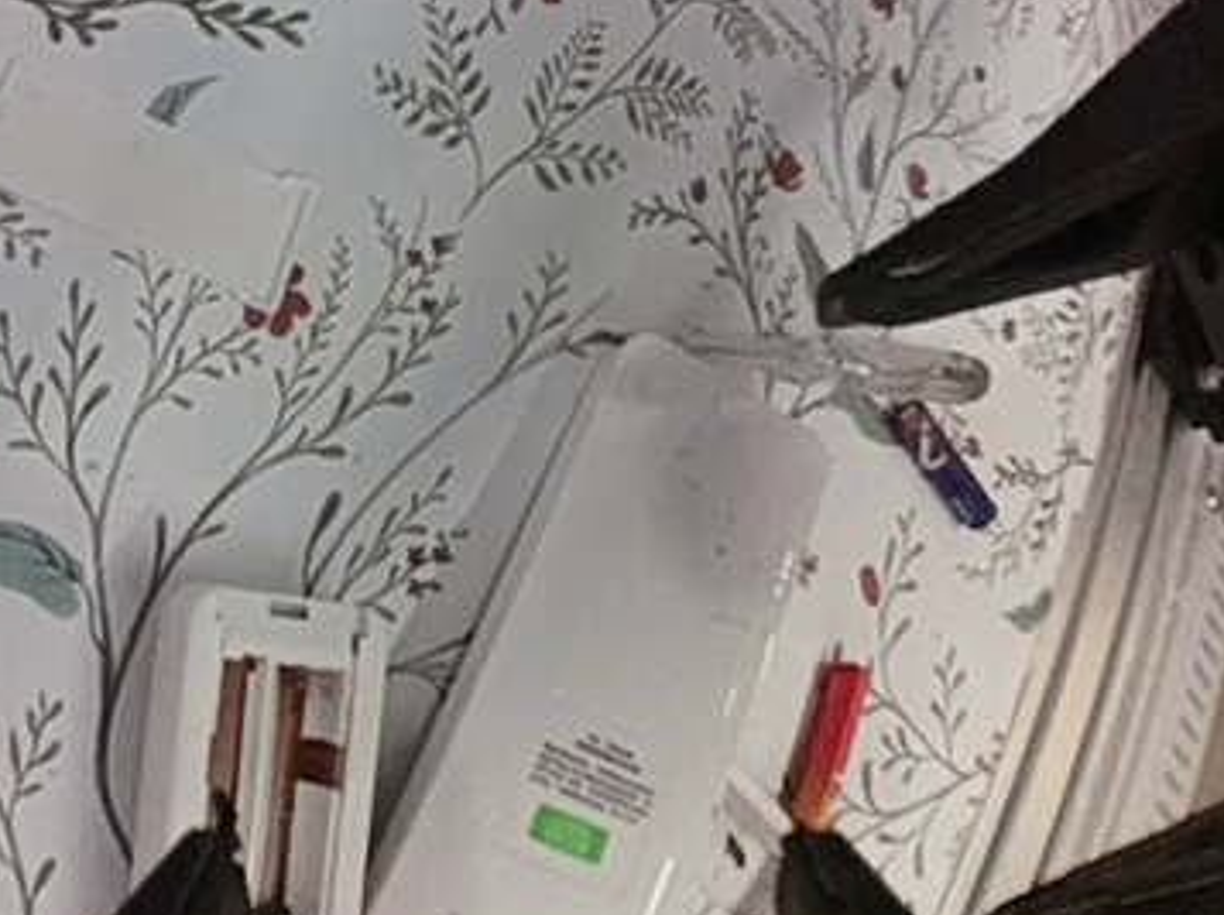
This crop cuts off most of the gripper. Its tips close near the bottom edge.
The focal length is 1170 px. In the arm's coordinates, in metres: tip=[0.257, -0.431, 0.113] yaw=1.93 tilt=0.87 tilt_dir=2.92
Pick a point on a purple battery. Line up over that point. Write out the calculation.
Purple battery: at (941, 460)
Spot straight below the gripper: (196, 745)
Error right in the image ≈ 0.204 m
Error up in the image ≈ 0.056 m
Image right, in the arm's axes = (cos(yaw), sin(yaw)) = (cos(1.93), sin(1.93)) = (-0.352, 0.936)
Image up, in the arm's axes = (-sin(yaw), cos(yaw)) = (-0.936, -0.352)
Move = error right × image right + error up × image up = 0.204 × (-0.352, 0.936) + 0.056 × (-0.936, -0.352) = (-0.124, 0.171) m
Goal = tip + move = (0.257, -0.431) + (-0.124, 0.171) = (0.133, -0.260) m
Distance to move = √((-0.124)² + 0.171²) = 0.211 m
Already lined up (within 0.02 m)? 0.211 ≥ 0.02, so no
